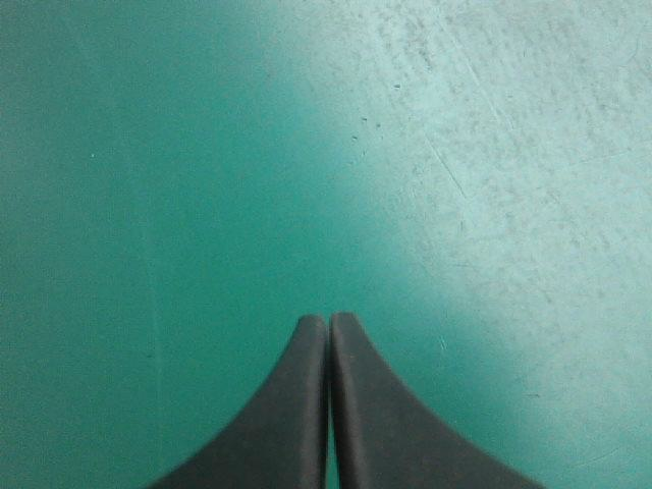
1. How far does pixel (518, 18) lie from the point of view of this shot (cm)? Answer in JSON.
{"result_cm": 30.9}
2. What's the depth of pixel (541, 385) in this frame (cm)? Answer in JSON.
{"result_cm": 27.1}
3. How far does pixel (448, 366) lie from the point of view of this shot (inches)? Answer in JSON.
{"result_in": 11.2}
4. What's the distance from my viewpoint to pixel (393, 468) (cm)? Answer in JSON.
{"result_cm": 6.1}
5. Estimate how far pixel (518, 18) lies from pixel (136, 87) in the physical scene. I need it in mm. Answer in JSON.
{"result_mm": 268}
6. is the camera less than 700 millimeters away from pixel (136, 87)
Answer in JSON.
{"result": true}
